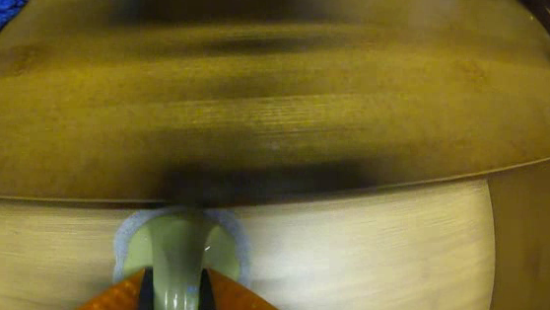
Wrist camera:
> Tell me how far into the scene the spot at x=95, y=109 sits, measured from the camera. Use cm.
About 8.6 centimetres.
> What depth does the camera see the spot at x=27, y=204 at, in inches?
It's about 6.8 inches away.
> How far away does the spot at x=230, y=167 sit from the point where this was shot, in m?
Approximately 0.085 metres.
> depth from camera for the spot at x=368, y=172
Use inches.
3.6 inches or so.
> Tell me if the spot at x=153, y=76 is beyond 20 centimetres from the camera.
No
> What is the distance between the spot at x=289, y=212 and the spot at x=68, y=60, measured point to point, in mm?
Just about 158 millimetres.
